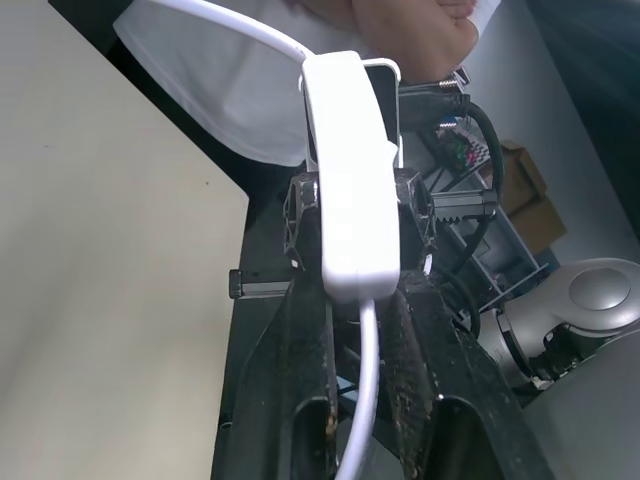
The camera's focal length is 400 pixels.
What distance separates the spot at pixel column 375, row 301 from the camera in inches?
Answer: 3.0
From the camera's viewpoint, is the spot at pixel column 335, row 43 closer in than the spot at pixel column 377, row 365?
Answer: No.
how much further is the spot at pixel column 139, row 60 than the spot at pixel column 394, row 229 from the cam
(Unit: inches)
Answer: 19.6
Figure out whether the spot at pixel column 362, row 140 or the spot at pixel column 610, row 390 is nearer the camera.
Answer: spot at pixel column 362, row 140
